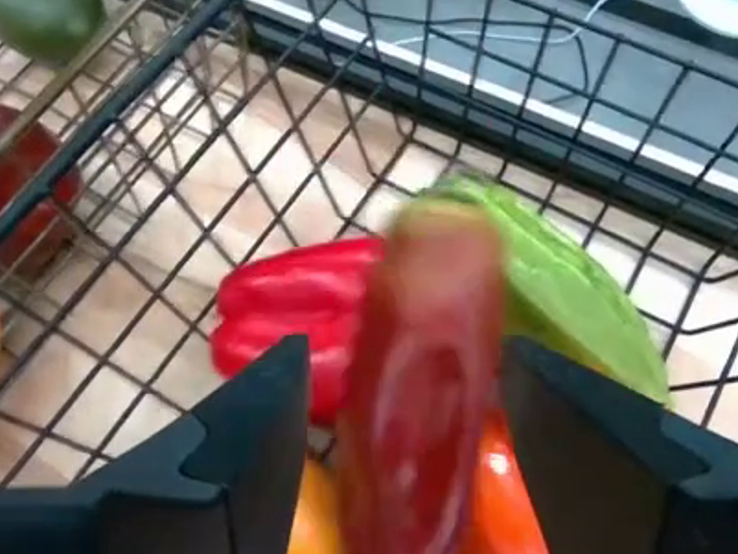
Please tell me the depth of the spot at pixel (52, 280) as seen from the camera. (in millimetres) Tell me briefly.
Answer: 289 millimeters.
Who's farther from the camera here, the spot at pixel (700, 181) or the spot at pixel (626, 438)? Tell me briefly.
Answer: The spot at pixel (700, 181) is the farther one.
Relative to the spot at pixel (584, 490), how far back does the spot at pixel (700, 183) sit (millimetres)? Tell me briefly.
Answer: My estimate is 190 millimeters.
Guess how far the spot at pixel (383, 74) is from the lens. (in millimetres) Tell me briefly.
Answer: Depth: 305 millimeters.
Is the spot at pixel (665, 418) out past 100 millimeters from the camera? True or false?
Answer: false
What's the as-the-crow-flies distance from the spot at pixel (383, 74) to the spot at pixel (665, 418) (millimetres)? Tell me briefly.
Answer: My estimate is 263 millimeters.
